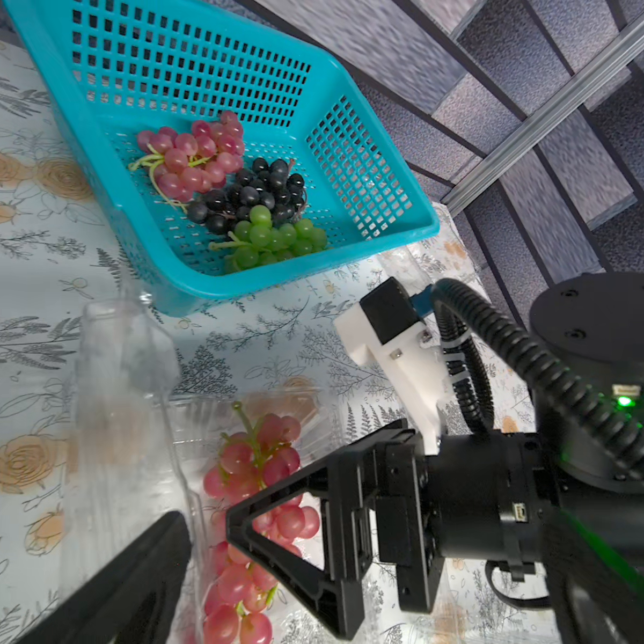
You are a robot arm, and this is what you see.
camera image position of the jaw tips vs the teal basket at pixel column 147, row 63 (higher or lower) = lower
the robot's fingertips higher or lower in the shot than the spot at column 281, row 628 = higher
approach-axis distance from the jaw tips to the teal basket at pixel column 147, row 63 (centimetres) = 32
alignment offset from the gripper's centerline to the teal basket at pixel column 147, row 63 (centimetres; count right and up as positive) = (-19, +13)
